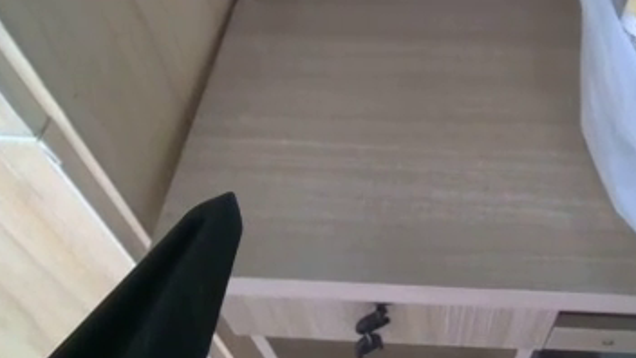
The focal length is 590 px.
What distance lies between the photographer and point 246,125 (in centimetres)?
53.1

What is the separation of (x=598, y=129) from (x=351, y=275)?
0.688ft

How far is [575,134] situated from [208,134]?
1.009 ft

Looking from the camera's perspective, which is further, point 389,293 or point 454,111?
point 454,111

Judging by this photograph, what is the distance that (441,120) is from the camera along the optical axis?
0.512 m

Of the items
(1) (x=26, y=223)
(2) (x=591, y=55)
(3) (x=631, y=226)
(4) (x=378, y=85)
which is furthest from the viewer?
(4) (x=378, y=85)

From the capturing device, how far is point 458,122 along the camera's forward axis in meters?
0.508

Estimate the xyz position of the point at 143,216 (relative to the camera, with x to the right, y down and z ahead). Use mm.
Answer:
(-134, 30, 493)

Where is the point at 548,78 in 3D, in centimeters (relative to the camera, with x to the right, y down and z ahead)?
(20.6, -9.1, 53.0)

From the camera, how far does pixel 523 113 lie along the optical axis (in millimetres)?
506

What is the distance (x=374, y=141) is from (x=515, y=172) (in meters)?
0.118

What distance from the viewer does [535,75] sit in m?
0.534

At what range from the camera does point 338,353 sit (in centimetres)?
99.0

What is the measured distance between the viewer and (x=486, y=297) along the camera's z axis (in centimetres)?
41.1

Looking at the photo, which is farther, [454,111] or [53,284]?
[53,284]

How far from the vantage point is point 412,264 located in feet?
1.396

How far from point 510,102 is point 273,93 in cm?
20.8

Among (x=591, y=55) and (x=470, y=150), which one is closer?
(x=591, y=55)

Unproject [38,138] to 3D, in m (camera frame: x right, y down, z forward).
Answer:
(-0.166, -0.023, 0.395)

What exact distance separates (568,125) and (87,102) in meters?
0.364

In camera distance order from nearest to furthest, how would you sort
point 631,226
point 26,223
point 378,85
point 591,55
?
1. point 631,226
2. point 591,55
3. point 26,223
4. point 378,85

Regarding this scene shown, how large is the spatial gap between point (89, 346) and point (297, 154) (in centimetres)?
41.6

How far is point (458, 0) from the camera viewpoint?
2.005ft
